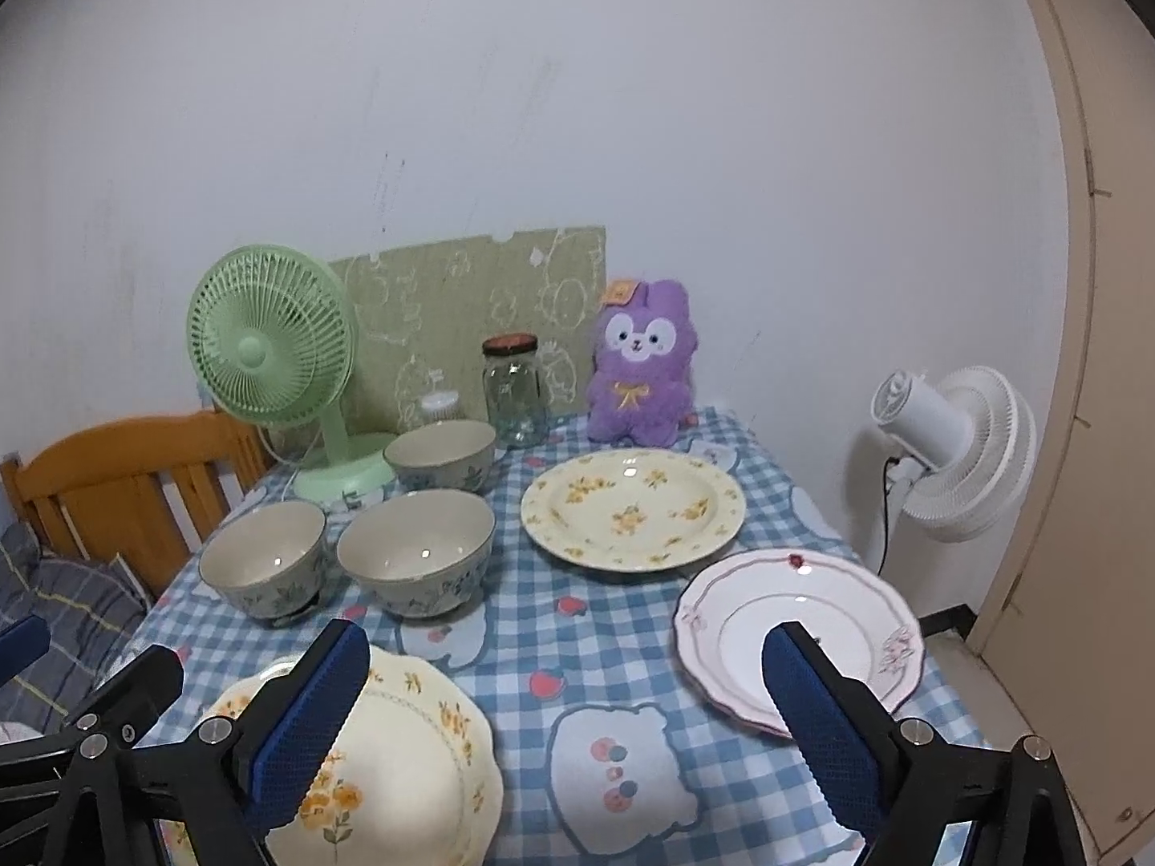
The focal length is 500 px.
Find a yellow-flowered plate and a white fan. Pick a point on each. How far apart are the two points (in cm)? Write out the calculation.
Yellow-flowered plate: at (610, 509), depth ≈ 48.6 cm
White fan: at (967, 430), depth ≈ 54.4 cm
Offset in the image plane ≈ 55.8 cm
Depth offset = 54.4 - 48.6 = 5.8 cm
Straight-line distance = √(offset in the image plane² + depth offset²) = √(55.8² + 5.8²) = 56.1 cm
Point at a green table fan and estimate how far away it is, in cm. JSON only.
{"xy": [272, 317], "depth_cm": 41.5}
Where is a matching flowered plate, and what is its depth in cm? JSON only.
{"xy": [860, 621], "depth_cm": 30.7}
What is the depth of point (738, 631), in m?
0.324
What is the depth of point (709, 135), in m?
0.537
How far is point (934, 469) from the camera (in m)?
0.594
